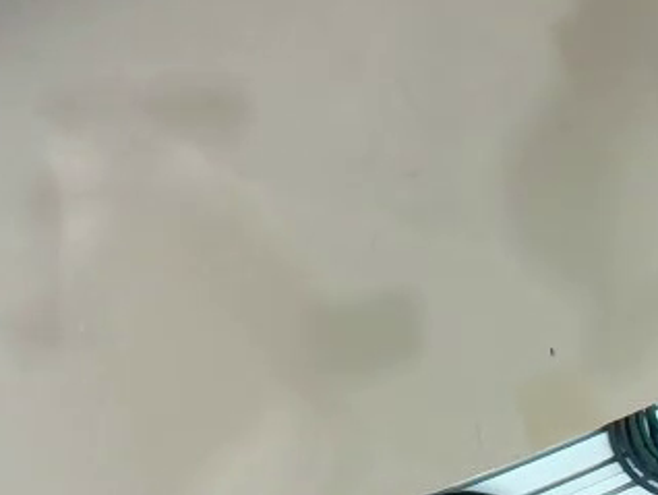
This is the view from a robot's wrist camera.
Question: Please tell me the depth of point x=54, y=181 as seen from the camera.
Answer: 12.6 inches

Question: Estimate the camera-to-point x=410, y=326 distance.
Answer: 13.7 inches

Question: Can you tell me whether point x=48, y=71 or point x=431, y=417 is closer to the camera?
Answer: point x=48, y=71

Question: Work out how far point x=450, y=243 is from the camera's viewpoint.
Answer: 13.5 inches

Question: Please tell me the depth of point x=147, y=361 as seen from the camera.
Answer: 13.3 inches

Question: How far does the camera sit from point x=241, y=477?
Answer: 13.9 inches

